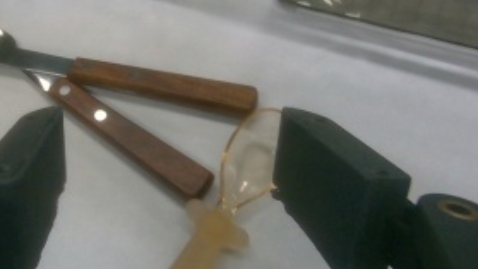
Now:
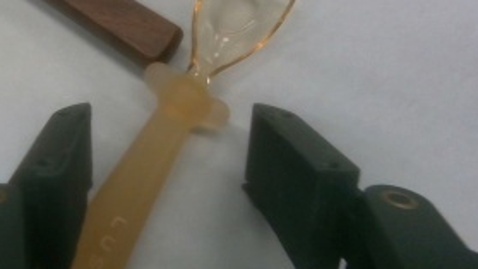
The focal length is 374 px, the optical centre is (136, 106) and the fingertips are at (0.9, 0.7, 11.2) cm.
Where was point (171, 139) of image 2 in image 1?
[205, 256]
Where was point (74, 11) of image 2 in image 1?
[137, 159]
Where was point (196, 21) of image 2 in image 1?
[223, 168]
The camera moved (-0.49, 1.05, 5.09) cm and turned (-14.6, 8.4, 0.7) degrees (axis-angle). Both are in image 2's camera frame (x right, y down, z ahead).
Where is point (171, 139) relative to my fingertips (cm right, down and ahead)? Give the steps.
Match in image 1: (205, 256)
Lens distortion: small
Corrected for the turn = (205, 256) rotated by (14.6, -8.4, -0.7) degrees = (148, 152)
Shift in x = 148 - 171 = -23 px
Pixels from centre = 148 - 136 = 12 px
Depth = (focal length * move right - pixels from centre * move ahead) / shift = (374 * (-0.49) - 12 * 5.09) / (-23) = (-183.26 - 61.08) / (-23) = -244.34 / (-23) = 10.6 cm
Right of the camera = (x - centre x) * depth / focal length = (171 - 136) * 10.6 / 374 = 1.0 cm
Down from the camera = (y - centre y) * depth / focal length = (139 - 106) * 10.6 / 374 = 0.9 cm
Offset = (right, down, depth) - fingertips = (1.0, 0.9, 10.6) - (0.9, 0.7, 11.2) = (0.1, 0.2, -0.6) cm
Is that point where the fingertips would close? yes
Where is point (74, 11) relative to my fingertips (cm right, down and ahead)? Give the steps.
Match in image 1: (137, 159)
Lens distortion: small
Corrected for the turn = (137, 159) rotated by (14.6, -8.4, -0.7) degrees = (82, 63)
Shift in y = 63 - 11 = 52 px
Pixels from centre = 63 - 106 = -43 px
Depth = (focal length * move down - pixels from centre * move ahead) / shift = (374 * 1.05 - (-43) * 5.09) / 52 = (392.7 - (-218.87)) / 52 = 611.57 / 52 = 11.8 cm
Right of the camera = (x - centre x) * depth / focal length = (74 - 136) * 11.8 / 374 = -2.0 cm
Down from the camera = (y - centre y) * depth / focal length = (11 - 106) * 11.8 / 374 = -3.0 cm
Offset = (right, down, depth) - fingertips = (-2.0, -3.0, 11.8) - (0.9, 0.7, 11.2) = (-2.9, -3.7, 0.6) cm
Is that point where the fingertips would close? no
